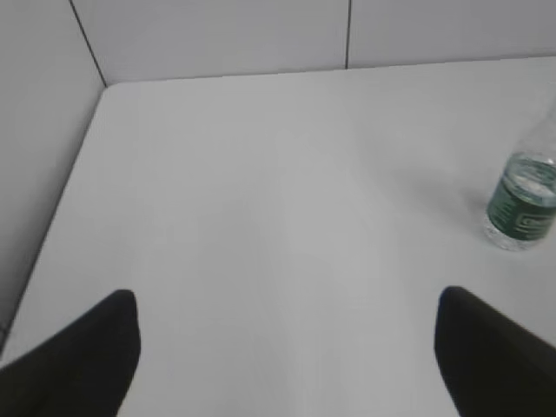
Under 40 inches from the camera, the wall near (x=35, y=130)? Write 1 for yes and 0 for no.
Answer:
1
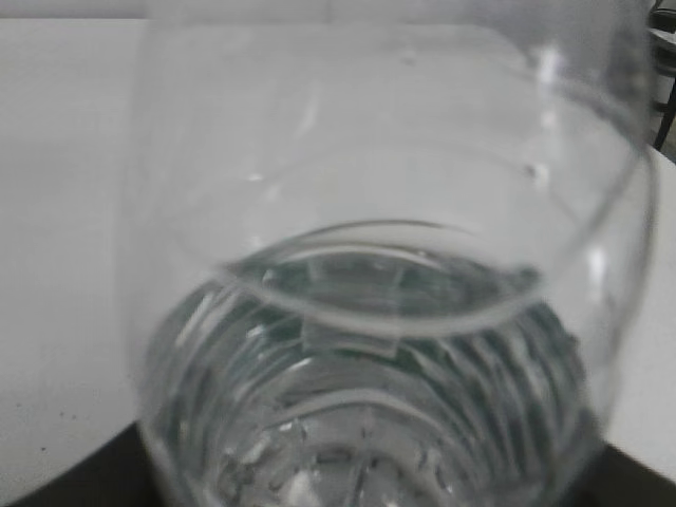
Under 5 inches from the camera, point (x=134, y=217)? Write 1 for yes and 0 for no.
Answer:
0
